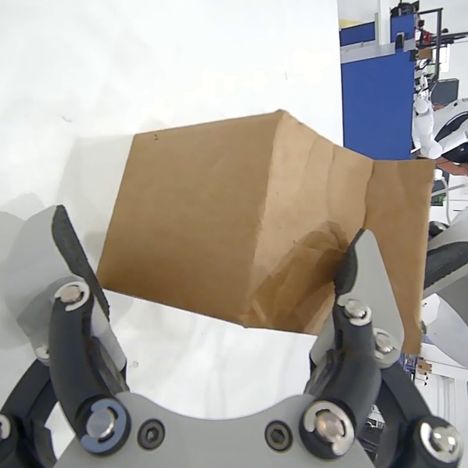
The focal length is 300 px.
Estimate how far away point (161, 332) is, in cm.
18.3
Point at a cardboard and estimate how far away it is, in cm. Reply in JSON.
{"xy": [237, 219], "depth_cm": 10.9}
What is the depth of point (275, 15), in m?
0.30
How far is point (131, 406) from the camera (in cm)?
6.3
